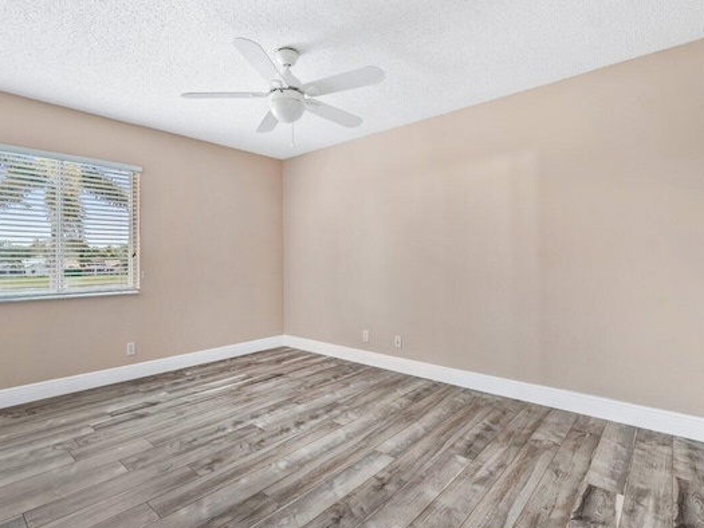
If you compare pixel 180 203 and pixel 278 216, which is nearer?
pixel 180 203

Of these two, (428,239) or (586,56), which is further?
(428,239)

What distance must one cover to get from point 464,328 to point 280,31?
285 centimetres

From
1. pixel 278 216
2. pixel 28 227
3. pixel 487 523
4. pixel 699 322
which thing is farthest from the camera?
pixel 278 216

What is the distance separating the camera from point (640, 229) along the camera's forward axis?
280 cm

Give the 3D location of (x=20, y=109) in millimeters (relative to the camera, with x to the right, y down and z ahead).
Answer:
(-2779, -1297, 3082)

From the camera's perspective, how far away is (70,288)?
11.0ft

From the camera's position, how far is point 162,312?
4008mm

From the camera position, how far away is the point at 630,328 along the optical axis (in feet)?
9.31

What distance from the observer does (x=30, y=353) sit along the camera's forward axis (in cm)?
312

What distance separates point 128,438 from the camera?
2519 mm

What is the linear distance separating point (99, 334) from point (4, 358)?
0.70 meters

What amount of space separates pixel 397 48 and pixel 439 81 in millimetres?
605

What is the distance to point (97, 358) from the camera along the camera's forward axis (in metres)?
3.52

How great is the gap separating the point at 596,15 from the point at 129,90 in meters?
3.31

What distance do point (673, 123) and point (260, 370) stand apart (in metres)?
4.05

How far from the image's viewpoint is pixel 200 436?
258 cm

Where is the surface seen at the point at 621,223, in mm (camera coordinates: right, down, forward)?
(1950, -296, 2868)

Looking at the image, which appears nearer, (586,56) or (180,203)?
(586,56)

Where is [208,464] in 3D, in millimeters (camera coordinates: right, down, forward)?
(-857, 1193, 2234)

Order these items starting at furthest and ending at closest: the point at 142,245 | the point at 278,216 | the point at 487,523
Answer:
the point at 278,216
the point at 142,245
the point at 487,523

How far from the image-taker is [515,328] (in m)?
3.35

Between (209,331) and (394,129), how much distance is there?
311cm
